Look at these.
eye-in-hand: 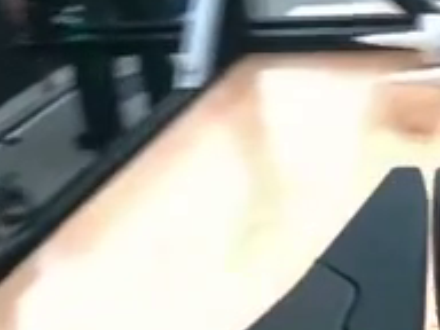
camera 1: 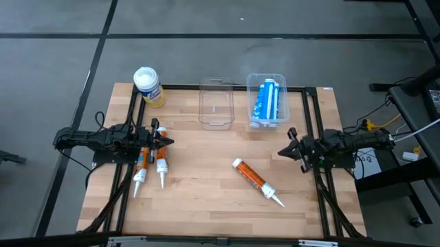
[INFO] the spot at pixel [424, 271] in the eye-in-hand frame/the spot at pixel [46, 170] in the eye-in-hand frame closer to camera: The spot at pixel [424, 271] in the eye-in-hand frame.
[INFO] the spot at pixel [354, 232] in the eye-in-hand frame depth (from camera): 0.082 meters.
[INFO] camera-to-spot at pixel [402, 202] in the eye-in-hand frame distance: 0.091 meters.
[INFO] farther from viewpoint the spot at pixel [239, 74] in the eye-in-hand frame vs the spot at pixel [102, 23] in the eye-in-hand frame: The spot at pixel [102, 23] in the eye-in-hand frame.
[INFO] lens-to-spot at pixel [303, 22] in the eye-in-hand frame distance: 0.834 meters.
